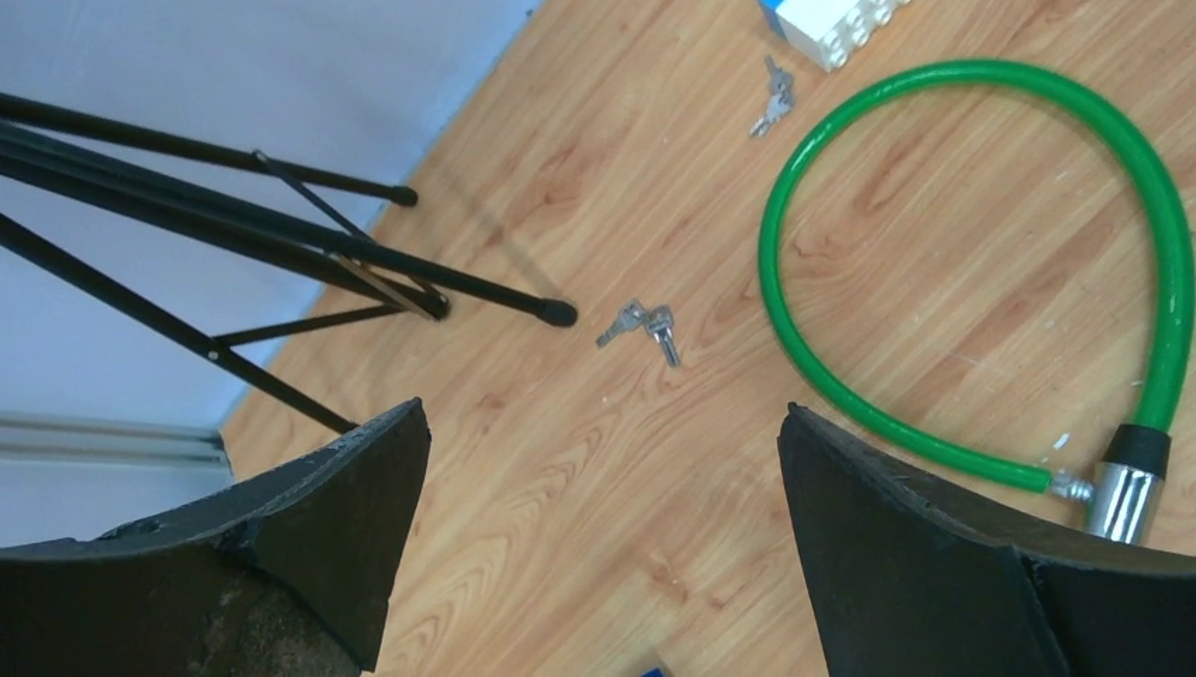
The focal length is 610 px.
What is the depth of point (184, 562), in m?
0.062
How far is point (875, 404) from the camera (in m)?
0.315
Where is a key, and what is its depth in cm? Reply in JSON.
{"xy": [633, 313], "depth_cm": 40.0}
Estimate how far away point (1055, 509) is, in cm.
26.4
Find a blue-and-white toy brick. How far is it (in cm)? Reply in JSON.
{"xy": [837, 28], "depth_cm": 34.2}
